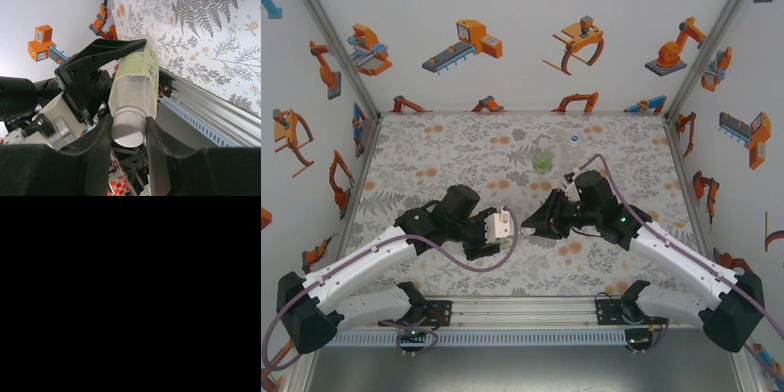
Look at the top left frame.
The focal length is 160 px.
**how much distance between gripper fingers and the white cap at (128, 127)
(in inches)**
0.8

